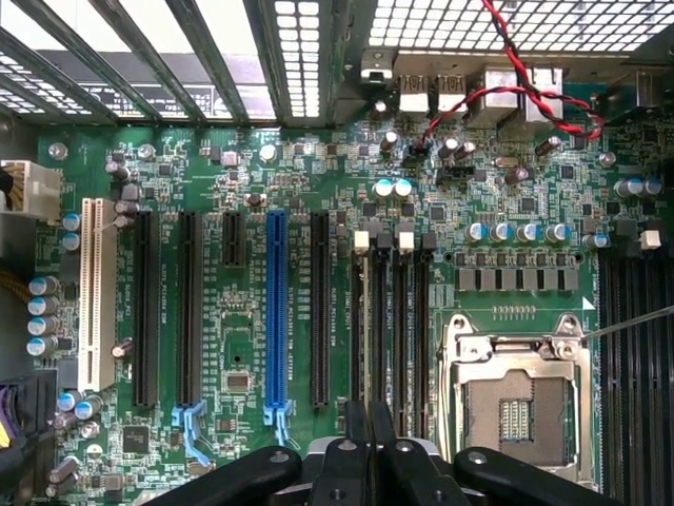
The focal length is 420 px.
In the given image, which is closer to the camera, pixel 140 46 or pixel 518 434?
pixel 140 46

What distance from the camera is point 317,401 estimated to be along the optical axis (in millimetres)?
196

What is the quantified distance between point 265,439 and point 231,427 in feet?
0.057

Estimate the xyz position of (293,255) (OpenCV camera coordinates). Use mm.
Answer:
(-21, -1, 201)

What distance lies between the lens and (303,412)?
19.9cm

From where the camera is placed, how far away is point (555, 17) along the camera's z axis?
0.485 feet

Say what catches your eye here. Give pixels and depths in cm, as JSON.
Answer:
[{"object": "open processor socket", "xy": [524, 396], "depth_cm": 20.1}]

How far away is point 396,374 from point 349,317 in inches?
1.40

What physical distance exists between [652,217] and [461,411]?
0.139 m

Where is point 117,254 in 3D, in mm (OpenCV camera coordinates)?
(-104, -2, 195)

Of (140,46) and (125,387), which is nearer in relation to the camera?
(140,46)

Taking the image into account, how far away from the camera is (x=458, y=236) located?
0.673 ft

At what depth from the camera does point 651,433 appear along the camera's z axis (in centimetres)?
20.2

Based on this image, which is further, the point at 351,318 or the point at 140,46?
the point at 351,318

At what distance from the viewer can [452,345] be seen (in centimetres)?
20.1

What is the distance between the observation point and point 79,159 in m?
0.198

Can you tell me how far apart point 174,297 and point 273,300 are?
0.049 meters

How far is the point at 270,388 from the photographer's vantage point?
0.192 m
